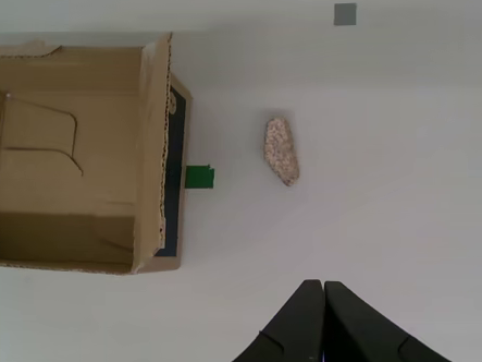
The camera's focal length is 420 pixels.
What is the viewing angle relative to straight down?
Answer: around 16 deg
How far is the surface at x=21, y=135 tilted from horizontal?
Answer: around 2 deg
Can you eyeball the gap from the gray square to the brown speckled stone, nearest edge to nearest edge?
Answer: around 120 mm
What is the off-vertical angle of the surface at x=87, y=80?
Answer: around 3 deg
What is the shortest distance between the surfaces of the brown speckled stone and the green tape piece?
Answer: around 63 mm
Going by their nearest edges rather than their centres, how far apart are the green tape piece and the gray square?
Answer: around 202 mm
